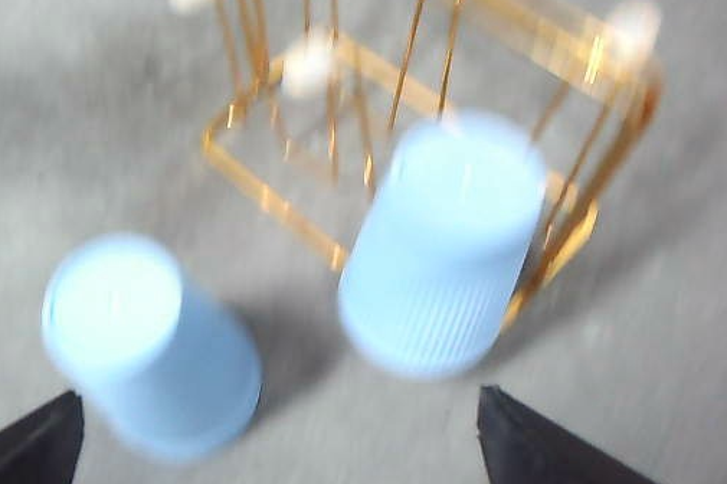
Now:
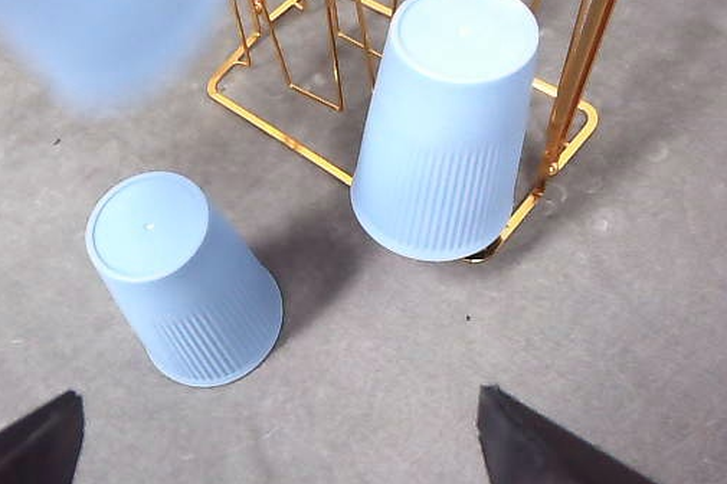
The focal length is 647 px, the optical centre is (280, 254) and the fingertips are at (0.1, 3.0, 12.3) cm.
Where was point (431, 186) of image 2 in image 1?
[422, 311]
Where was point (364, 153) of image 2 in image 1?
[356, 258]
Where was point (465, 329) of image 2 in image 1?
[445, 426]
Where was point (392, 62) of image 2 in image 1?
[391, 197]
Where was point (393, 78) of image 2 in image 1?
[391, 210]
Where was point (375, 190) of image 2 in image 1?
[364, 302]
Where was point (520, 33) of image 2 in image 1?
[522, 190]
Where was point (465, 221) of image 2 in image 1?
[455, 339]
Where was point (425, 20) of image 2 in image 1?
[428, 165]
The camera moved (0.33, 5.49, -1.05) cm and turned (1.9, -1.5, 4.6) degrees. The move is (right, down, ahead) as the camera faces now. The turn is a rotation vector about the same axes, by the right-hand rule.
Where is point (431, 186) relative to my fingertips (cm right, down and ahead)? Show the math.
Match in image 1: (422, 311)
Lens distortion: small
Without the rotation = (422, 311) rotated by (-1.9, 1.5, -4.6) degrees = (445, 321)
Disparity in y = 321 - 186 = 135 px
Pixels from centre = 321 - 254 = 67 px
Depth = (focal length · move down - pixels from centre · move ahead) / disparity = (647 · 5.49 - 67 · (-1.05)) / 135 = (3552.03 - (-70.35)) / 135 = 3622.38 / 135 = 26.8 cm
Right of the camera = (x - centre x) · depth / focal length = (431 - 280) · 26.8 / 647 = 6.3 cm
Down from the camera = (y - centre y) · depth / focal length = (186 - 254) · 26.8 / 647 = -2.8 cm
From the fingertips = (right, down, depth) - fingertips = (6.3, -2.8, 26.8) - (0.1, 3.0, 12.3) = (6.2, -5.8, 14.5) cm
Between the fingers? no
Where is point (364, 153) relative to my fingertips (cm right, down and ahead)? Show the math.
Match in image 1: (356, 258)
Lens distortion: small
Without the rotation = (356, 258) rotated by (-1.9, 1.5, -4.6) degrees = (374, 273)
Disparity in y = 273 - 153 = 120 px
Pixels from centre = 273 - 254 = 19 px
Depth = (focal length · move down - pixels from centre · move ahead) / disparity = (647 · 5.49 - 19 · (-1.05)) / 120 = (3552.03 - (-19.95)) / 120 = 3571.98 / 120 = 29.8 cm
Right of the camera = (x - centre x) · depth / focal length = (364 - 280) · 29.8 / 647 = 3.9 cm
Down from the camera = (y - centre y) · depth / focal length = (153 - 254) · 29.8 / 647 = -4.7 cm
From the fingertips = (right, down, depth) - fingertips = (3.9, -4.7, 29.8) - (0.1, 3.0, 12.3) = (3.8, -7.7, 17.5) cm
Between the fingers? no
